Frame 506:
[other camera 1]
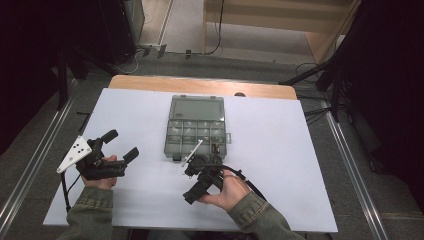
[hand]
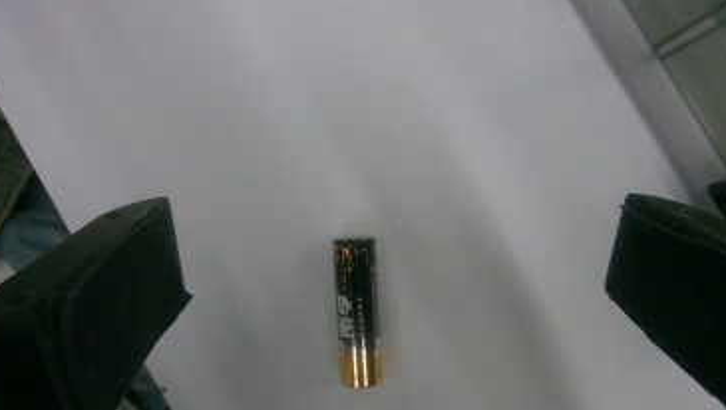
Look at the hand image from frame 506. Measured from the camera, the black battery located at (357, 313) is 13.8 cm away.
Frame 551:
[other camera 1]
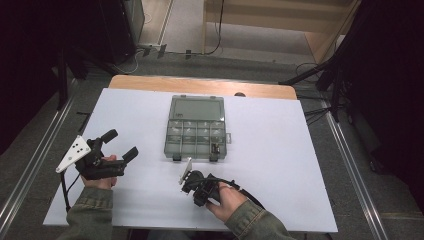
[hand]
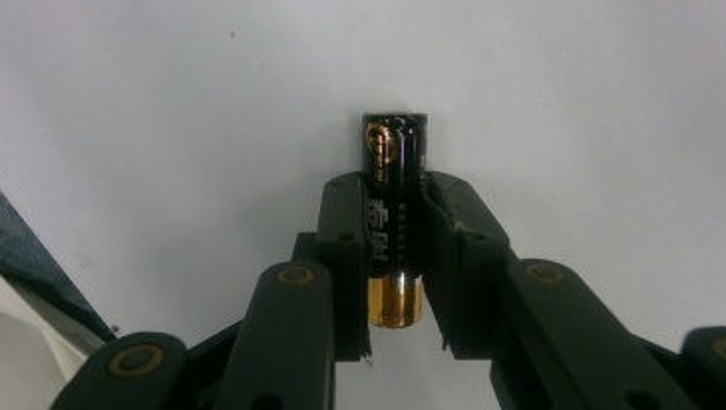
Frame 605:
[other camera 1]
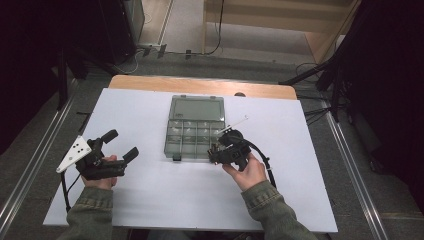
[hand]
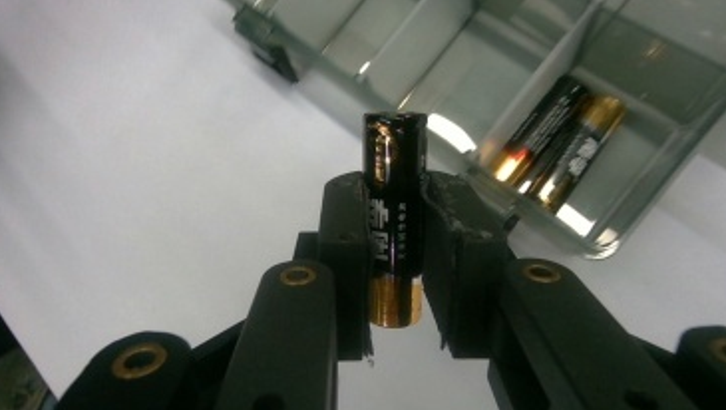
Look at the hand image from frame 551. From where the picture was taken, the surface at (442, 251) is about 7.9 cm away.
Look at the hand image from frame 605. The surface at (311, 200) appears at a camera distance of 19.4 cm.
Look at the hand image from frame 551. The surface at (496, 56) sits 10.0 cm from the camera.
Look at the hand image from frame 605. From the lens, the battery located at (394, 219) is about 8.9 cm away.
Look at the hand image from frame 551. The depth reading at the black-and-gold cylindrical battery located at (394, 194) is 8.5 cm.
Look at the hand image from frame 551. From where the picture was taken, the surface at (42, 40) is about 9.6 cm away.
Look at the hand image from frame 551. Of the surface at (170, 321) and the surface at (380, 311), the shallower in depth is the surface at (380, 311).
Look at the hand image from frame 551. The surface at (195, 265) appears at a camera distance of 11.0 cm.
